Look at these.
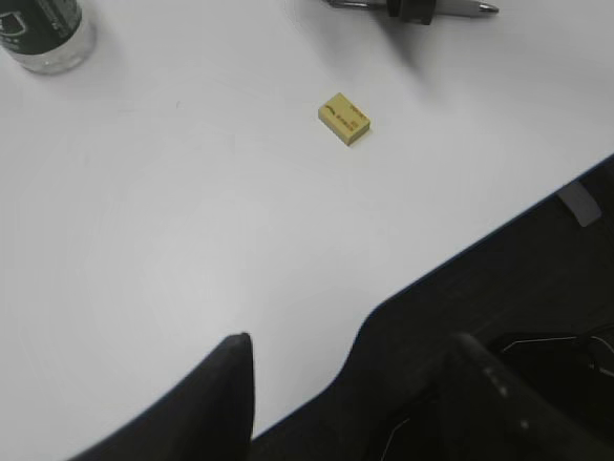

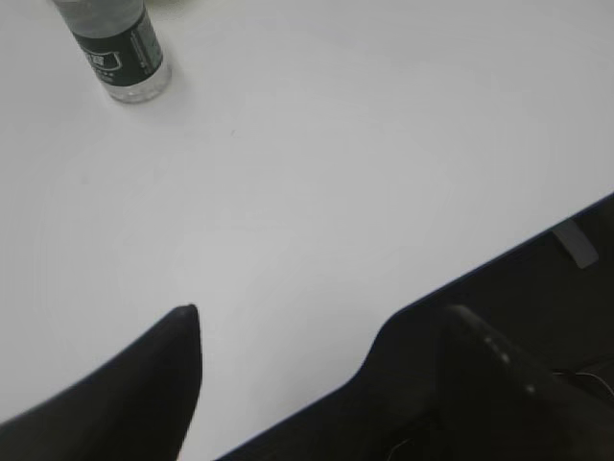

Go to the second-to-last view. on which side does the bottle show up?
left

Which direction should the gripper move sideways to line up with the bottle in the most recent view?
left

